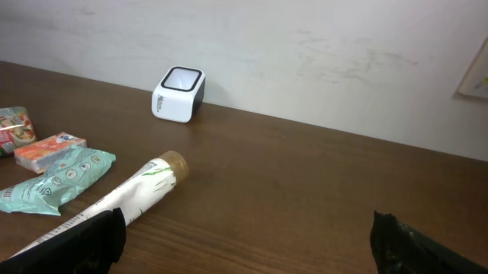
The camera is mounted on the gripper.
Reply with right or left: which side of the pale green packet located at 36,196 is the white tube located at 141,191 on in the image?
right
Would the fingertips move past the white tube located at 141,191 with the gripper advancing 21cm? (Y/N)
Y
